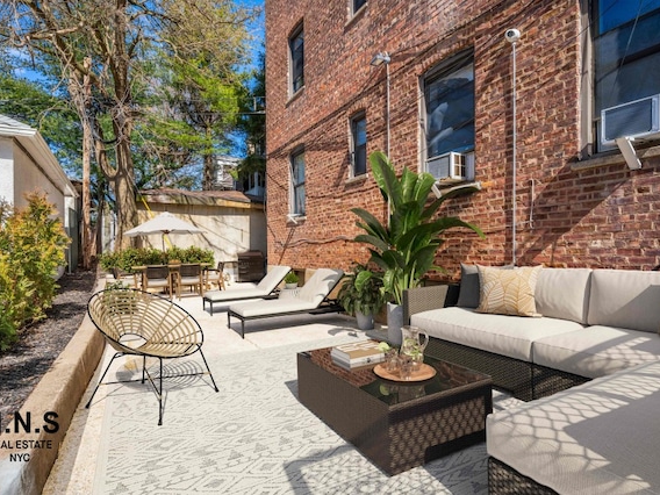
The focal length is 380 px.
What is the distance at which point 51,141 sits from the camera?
62.6 feet

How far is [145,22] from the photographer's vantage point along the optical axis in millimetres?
9524

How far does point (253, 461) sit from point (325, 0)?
9.01m

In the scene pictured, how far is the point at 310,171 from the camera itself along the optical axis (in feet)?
29.8

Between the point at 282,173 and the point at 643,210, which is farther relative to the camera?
the point at 282,173

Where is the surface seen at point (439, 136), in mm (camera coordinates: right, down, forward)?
(1702, -1727, 6044)

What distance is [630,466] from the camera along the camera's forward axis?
4.81 feet

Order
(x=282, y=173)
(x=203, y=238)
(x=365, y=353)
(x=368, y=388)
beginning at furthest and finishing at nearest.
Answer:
(x=203, y=238) > (x=282, y=173) > (x=365, y=353) > (x=368, y=388)

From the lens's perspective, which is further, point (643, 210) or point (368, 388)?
point (643, 210)

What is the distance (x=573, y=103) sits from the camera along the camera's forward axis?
4189mm

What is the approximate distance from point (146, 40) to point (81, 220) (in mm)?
10836

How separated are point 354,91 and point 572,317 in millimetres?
5665

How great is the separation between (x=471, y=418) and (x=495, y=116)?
3.91 m

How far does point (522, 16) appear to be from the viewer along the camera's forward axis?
4684mm

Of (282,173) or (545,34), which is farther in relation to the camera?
(282,173)

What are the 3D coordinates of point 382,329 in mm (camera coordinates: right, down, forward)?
(848, 1325, 6252)

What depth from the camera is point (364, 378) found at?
2.75 meters

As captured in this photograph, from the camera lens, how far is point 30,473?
6.46ft

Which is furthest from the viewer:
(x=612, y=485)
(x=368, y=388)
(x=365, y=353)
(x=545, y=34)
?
(x=545, y=34)

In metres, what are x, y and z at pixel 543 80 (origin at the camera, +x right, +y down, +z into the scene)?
(2.43, -1.90, 4.46)

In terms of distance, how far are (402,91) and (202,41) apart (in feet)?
17.9

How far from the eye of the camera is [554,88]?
435 centimetres

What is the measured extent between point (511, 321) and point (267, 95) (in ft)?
32.4
